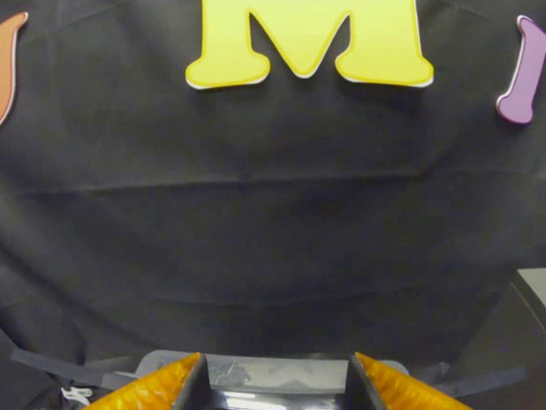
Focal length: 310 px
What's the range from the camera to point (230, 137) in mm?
Roughly 459 millimetres
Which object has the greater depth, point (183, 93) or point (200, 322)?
Point (200, 322)
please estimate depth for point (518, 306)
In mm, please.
Roughly 190 millimetres
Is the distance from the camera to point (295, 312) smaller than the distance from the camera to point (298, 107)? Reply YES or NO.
NO
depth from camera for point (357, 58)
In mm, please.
Roughly 388 millimetres
